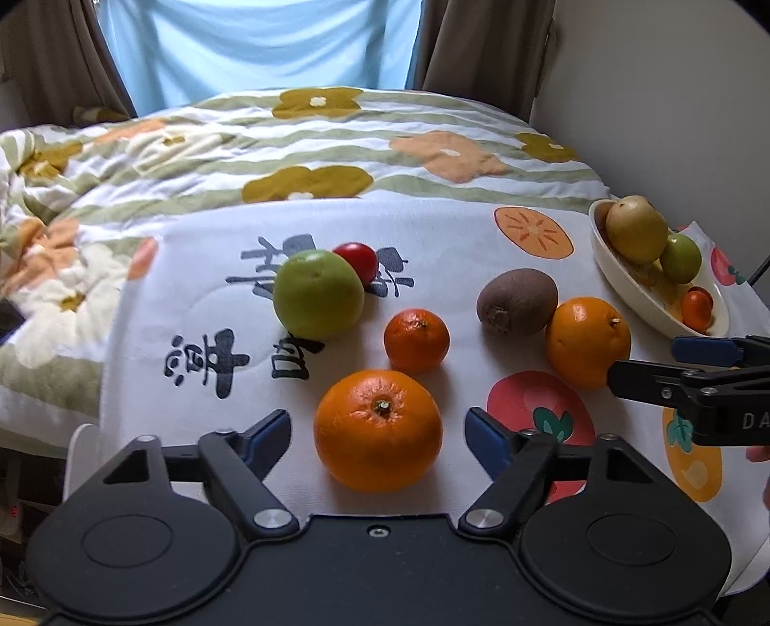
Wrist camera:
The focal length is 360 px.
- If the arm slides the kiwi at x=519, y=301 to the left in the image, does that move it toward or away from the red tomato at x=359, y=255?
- toward
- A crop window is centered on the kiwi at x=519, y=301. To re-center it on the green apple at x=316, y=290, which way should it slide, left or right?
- left
